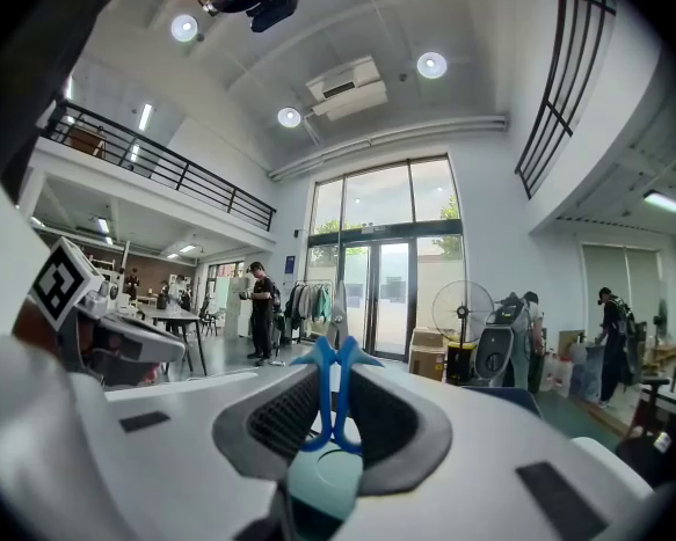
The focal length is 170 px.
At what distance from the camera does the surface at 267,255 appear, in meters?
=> Approx. 5.148 m.
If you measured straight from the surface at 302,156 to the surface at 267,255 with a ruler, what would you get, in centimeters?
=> Approx. 336.3 cm.
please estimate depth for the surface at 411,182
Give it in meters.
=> Approx. 3.892 m.
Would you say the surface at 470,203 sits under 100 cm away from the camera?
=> No.
